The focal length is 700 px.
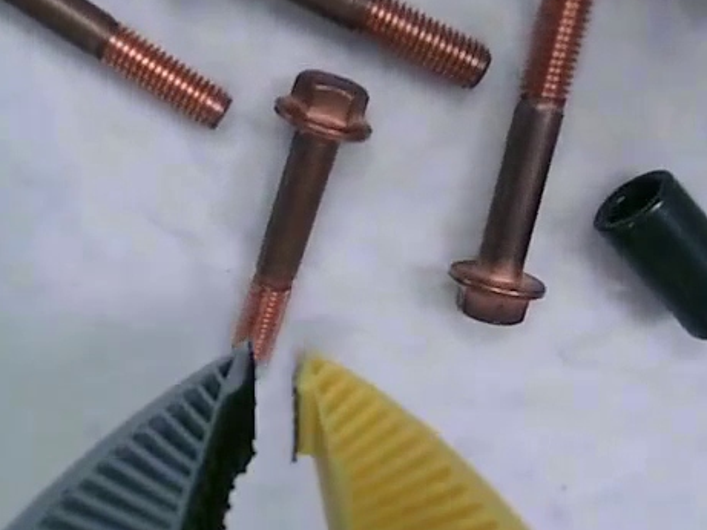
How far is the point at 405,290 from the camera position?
0.161m

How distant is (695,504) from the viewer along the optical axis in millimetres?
184

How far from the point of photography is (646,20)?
0.457 ft

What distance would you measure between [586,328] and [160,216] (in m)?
0.100

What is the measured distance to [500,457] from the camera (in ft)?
0.584

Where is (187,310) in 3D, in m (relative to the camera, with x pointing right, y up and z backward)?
(-0.039, -0.011, -0.163)

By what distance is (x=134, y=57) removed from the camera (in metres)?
0.134

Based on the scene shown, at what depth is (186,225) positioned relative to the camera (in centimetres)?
15.5

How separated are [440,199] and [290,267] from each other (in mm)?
36

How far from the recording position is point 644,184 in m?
0.146

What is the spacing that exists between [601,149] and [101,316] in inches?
4.65

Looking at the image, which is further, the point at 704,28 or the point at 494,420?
the point at 494,420

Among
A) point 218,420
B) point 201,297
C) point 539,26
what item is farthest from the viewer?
point 201,297

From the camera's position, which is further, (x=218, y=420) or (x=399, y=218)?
(x=399, y=218)

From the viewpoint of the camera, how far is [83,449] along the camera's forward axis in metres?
0.177

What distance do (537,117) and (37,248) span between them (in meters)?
0.113

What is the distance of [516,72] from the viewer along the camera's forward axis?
0.469 feet

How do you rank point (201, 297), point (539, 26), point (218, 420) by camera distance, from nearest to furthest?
point (218, 420) → point (539, 26) → point (201, 297)

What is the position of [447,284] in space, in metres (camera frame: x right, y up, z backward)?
(0.021, -0.004, -0.160)

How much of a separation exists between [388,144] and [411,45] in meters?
0.022

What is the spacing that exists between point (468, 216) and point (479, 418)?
5.2cm

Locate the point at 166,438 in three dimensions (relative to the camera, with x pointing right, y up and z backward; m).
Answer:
(-0.028, -0.026, -0.103)

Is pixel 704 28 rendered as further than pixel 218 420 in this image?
Yes
